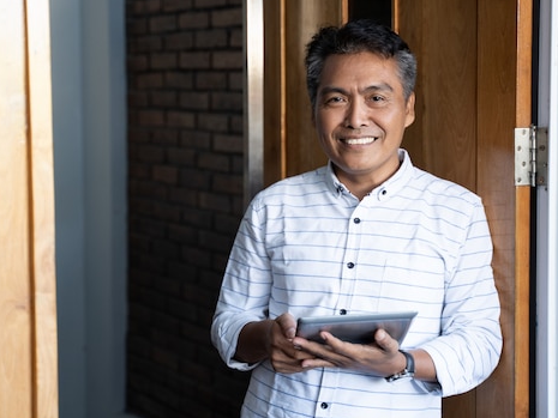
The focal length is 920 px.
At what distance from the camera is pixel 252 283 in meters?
2.36

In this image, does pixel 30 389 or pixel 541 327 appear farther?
pixel 541 327

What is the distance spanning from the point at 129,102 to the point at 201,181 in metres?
0.83

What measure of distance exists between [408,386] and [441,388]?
3.1 inches

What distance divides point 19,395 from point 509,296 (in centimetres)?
118

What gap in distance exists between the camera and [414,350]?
209 cm

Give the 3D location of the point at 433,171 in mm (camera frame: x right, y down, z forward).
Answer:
(426, -102, 2537)

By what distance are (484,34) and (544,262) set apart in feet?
1.95

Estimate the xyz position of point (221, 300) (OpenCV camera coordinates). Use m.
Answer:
(-0.15, 0.24, 2.41)

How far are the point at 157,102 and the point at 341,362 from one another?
2.79m

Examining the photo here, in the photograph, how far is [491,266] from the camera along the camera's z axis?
232 cm

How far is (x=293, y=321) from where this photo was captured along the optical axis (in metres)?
2.02

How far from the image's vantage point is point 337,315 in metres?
2.04

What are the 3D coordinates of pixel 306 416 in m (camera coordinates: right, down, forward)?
(0.06, 0.49, 2.17)

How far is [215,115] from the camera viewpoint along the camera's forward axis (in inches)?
162

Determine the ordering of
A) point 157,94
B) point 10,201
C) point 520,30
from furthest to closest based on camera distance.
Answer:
point 157,94 > point 520,30 > point 10,201

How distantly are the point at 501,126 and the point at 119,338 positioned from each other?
3118mm

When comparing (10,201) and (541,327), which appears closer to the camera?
(10,201)

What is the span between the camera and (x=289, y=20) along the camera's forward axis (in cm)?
309

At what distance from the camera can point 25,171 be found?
1795 mm

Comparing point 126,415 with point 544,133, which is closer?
point 544,133

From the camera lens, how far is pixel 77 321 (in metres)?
5.05

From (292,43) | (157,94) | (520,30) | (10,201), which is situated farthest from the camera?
(157,94)
